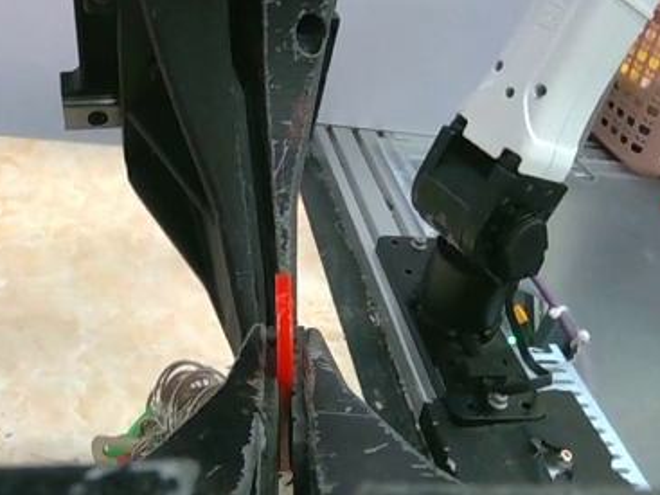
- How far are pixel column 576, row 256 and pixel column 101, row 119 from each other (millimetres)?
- 545 mm.
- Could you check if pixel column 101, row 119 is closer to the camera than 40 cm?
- Yes.
